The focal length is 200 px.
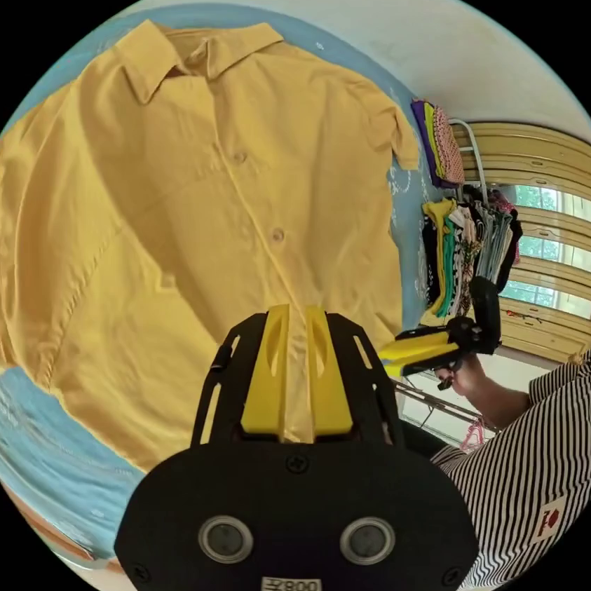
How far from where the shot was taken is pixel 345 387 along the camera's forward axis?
2.80 inches

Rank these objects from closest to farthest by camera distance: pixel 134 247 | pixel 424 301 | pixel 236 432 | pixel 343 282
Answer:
pixel 236 432 < pixel 134 247 < pixel 343 282 < pixel 424 301

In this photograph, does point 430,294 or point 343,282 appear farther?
point 430,294

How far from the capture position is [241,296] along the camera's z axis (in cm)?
16.6

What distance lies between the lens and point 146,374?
4.71 inches

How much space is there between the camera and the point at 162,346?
0.419ft

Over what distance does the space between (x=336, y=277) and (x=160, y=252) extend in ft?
0.61

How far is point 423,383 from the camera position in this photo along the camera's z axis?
1636 millimetres

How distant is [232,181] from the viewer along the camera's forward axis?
0.14 m

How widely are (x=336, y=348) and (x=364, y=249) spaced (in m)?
0.21

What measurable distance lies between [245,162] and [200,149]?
40 millimetres

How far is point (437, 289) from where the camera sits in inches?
19.46

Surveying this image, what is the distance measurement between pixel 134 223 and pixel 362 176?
10.79 inches

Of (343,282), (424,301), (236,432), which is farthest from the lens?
(424,301)

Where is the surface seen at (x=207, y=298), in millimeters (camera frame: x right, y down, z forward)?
(-69, 1, 148)

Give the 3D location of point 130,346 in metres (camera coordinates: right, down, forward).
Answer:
(-0.123, 0.034, 0.112)

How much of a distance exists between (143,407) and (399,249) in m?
0.48

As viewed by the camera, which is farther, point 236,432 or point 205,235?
point 205,235

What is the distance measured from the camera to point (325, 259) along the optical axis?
22.3 cm

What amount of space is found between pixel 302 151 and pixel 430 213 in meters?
0.42

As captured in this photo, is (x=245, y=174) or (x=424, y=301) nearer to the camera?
(x=245, y=174)

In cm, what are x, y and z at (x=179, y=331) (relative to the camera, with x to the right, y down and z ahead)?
(-9.0, 2.7, 13.6)

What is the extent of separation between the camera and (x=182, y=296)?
0.441ft
